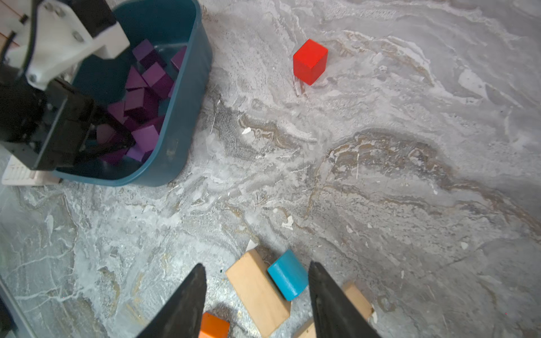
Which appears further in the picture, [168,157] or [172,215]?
[172,215]

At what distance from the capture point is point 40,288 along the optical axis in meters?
0.248

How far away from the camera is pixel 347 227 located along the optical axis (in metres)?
0.193

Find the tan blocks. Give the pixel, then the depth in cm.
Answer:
[257, 295], 16.8 cm

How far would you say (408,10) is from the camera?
0.246 meters

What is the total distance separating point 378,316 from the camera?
16.9 cm

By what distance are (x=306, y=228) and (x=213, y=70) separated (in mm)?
249

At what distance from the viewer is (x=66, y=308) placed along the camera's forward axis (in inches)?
9.15

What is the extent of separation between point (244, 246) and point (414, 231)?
16.8cm

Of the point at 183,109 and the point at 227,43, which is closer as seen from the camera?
the point at 183,109

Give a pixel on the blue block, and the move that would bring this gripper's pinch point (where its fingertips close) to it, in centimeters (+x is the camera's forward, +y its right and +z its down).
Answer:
[288,276], offset (7.2, 2.5, 4.1)

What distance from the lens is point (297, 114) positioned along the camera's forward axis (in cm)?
23.9

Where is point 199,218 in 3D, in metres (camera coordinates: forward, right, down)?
(0.228, -0.072, 0.059)

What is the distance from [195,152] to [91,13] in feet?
0.499

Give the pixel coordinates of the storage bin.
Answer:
(190,111)

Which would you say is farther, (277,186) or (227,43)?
(227,43)

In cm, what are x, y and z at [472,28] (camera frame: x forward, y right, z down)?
(22.2, 25.1, -15.1)

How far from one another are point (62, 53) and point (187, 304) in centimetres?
20.9

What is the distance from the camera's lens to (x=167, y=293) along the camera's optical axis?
0.695ft

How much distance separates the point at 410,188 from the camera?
0.190m
